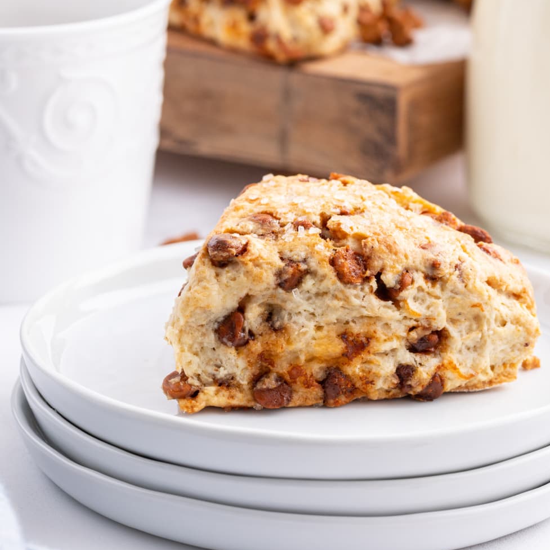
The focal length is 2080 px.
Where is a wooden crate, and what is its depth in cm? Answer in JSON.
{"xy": [312, 110], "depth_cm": 79.5}
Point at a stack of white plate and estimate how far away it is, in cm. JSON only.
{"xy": [307, 452], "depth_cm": 52.5}
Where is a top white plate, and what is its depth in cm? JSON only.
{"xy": [349, 441], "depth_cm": 52.4}
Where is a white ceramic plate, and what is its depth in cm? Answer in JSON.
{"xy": [300, 526], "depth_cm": 52.9}
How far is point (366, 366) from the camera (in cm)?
57.1
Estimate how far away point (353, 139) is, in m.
0.791
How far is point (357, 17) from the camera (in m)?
0.815
